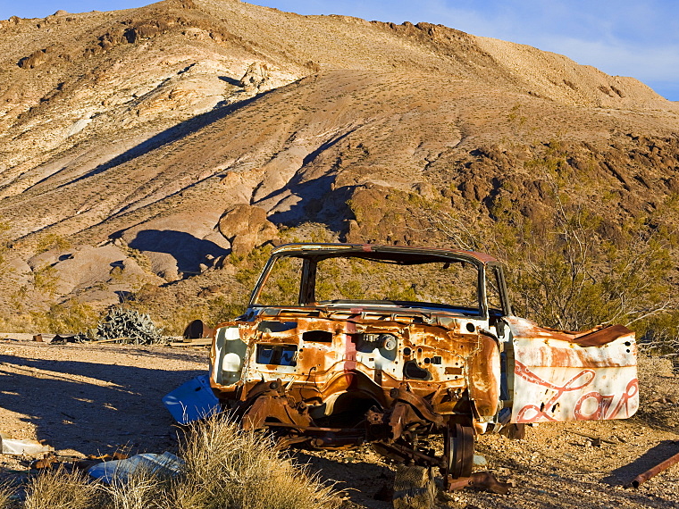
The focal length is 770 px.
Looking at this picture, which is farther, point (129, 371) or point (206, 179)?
point (206, 179)

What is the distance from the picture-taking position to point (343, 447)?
517 centimetres

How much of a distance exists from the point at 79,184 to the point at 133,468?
44.7 m

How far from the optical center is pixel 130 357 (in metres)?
12.2

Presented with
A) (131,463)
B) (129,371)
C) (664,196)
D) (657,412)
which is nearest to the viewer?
(131,463)

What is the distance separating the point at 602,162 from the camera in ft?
132

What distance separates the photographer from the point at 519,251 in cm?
1386

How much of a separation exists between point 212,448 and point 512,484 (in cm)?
235

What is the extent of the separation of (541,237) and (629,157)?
29190 millimetres

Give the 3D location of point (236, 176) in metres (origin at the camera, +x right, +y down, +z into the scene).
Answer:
(-5.69, -4.31, 42.05)

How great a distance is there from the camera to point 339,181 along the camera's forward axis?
38.1 m

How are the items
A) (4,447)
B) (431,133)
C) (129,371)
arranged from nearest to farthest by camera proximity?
(4,447)
(129,371)
(431,133)

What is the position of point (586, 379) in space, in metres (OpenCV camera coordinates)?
(1.83, 0.92, 5.79)

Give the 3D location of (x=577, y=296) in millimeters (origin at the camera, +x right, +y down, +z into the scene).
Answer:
(3398, 593, 11167)

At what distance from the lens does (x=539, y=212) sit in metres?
35.3

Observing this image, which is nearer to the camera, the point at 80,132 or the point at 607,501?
the point at 607,501

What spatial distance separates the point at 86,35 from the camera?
78096 millimetres

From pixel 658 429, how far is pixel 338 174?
32314 millimetres

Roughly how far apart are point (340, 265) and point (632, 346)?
76.9ft

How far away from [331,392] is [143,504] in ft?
6.43

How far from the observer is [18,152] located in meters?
57.7

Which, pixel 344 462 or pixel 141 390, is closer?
pixel 344 462

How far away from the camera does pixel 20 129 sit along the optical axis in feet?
200
